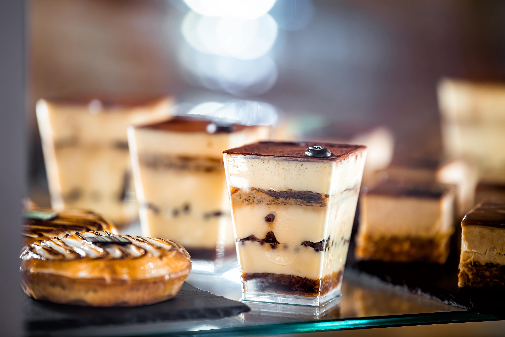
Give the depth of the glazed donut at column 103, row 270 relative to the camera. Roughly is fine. About 33 cm
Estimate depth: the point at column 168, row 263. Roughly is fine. About 34 cm
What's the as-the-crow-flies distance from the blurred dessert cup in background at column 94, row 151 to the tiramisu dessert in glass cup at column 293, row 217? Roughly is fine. About 18 cm
